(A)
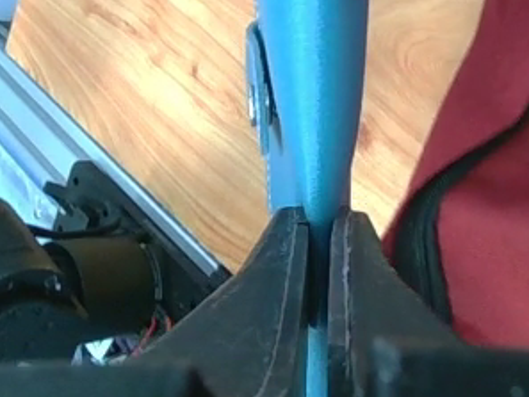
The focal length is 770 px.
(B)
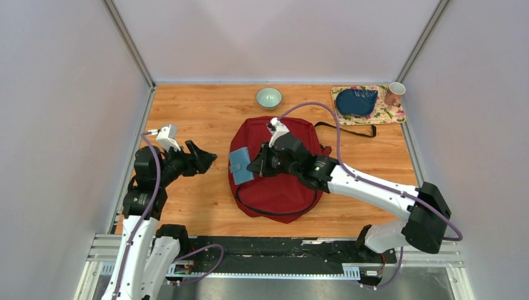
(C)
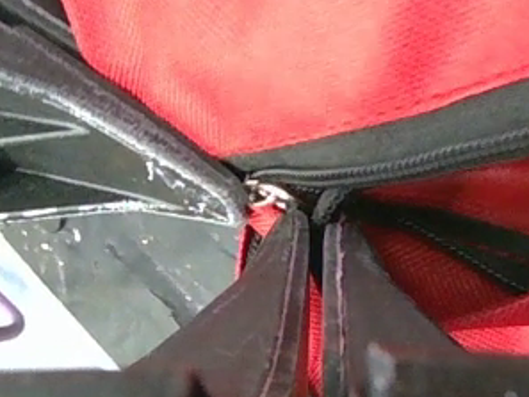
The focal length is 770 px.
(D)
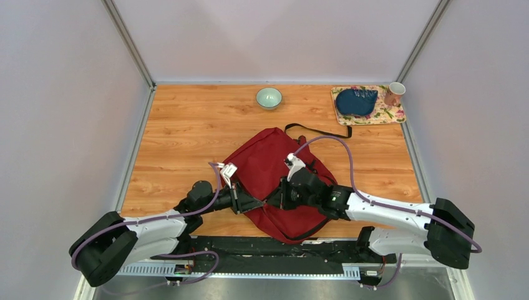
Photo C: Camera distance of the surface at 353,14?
Approximately 5 in.
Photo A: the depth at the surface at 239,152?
Approximately 17 in.
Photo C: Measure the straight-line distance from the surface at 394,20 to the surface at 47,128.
Approximately 3 in.
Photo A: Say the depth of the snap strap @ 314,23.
Approximately 5 in.
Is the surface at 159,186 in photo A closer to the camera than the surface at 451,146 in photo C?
No.
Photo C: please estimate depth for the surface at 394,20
Approximately 5 in.
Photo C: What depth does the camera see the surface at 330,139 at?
Approximately 5 in.
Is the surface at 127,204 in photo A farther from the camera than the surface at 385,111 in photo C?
Yes.
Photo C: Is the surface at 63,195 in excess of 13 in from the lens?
No.
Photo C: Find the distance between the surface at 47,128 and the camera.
Approximately 6 in.
